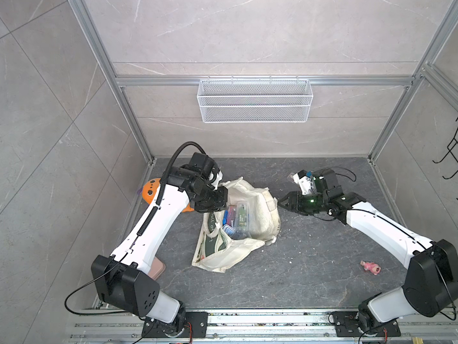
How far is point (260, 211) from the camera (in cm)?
87.9
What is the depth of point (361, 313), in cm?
67.0
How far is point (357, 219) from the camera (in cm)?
57.6
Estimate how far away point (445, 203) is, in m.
0.834
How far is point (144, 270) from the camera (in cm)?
43.1
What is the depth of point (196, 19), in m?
0.778
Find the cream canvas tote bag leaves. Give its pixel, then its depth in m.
(217, 251), 0.722 m
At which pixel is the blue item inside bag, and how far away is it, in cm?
(230, 220), 92.4 cm
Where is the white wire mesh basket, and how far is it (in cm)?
(269, 104), 95.5 cm
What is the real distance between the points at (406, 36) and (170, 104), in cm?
94.7
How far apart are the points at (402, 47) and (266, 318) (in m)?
1.066
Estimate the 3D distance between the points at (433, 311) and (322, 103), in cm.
82.9
